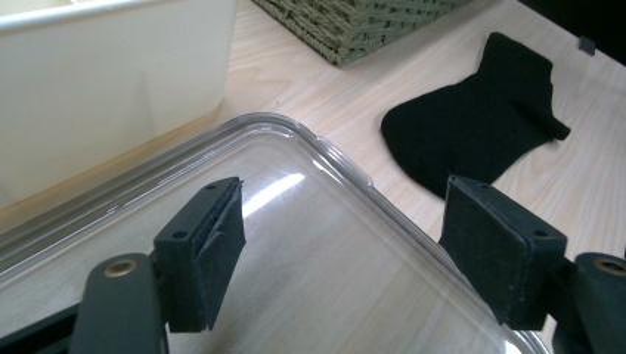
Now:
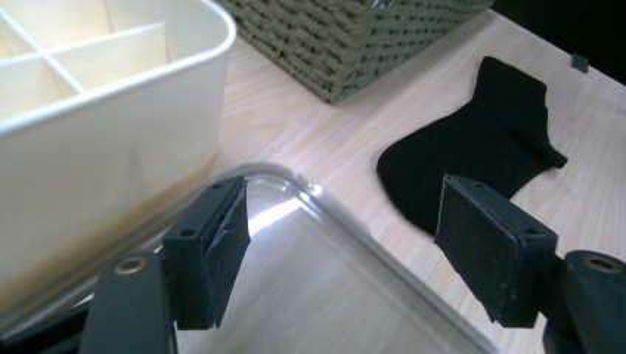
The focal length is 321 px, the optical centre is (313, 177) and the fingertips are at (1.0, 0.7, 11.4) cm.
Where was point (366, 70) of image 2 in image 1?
[374, 33]
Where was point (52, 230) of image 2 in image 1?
[56, 153]
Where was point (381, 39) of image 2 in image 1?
[389, 1]
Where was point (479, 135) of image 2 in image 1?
[483, 105]
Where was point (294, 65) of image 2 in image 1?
[301, 26]
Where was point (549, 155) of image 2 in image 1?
[552, 128]
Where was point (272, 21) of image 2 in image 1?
out of view
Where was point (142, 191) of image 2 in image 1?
[149, 126]
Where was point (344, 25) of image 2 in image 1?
out of view
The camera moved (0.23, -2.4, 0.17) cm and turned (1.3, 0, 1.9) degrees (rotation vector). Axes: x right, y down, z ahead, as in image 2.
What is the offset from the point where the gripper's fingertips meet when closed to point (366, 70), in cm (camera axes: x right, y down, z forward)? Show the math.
In image 1: (374, 33)
Lens distortion: small
With the camera's turn undone = (374, 33) rotated by (-1.3, 0, -1.9) degrees = (369, 40)
Disparity in y = 40 - 70 = -30 px
Pixels from centre = 40 - 177 = -137 px
Depth = (focal length * move down - pixels from centre * move ahead) / disparity = (321 * (-2.4) - (-137) * 0.17) / (-30) = (-770.4 - (-23.29)) / (-30) = -747.11 / (-30) = 24.9 cm
Right of the camera = (x - centre x) * depth / focal length = (366 - 313) * 24.9 / 321 = 4.1 cm
Down from the camera = (y - centre y) * depth / focal length = (70 - 177) * 24.9 / 321 = -8.3 cm
From the fingertips = (right, down, depth) - fingertips = (4.1, -8.3, 24.9) - (1.0, 0.7, 11.4) = (3.1, -9.0, 13.5) cm
Between the fingers? no
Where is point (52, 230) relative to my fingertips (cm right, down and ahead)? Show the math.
In image 1: (56, 153)
Lens distortion: small
With the camera's turn undone = (56, 153) rotated by (-1.3, 0, -1.9) degrees = (56, 169)
Disparity in y = 169 - 230 = -61 px
Pixels from centre = 169 - 177 = -8 px
Depth = (focal length * move down - pixels from centre * move ahead) / disparity = (321 * (-2.4) - (-8) * 0.17) / (-61) = (-770.4 - (-1.36)) / (-61) = -769.04 / (-61) = 12.6 cm
Right of the camera: about -10.4 cm
Down from the camera: about 2.1 cm
From the fingertips = (right, down, depth) - fingertips = (-10.4, 2.1, 12.6) - (1.0, 0.7, 11.4) = (-11.4, 1.4, 1.2) cm
Between the fingers? no
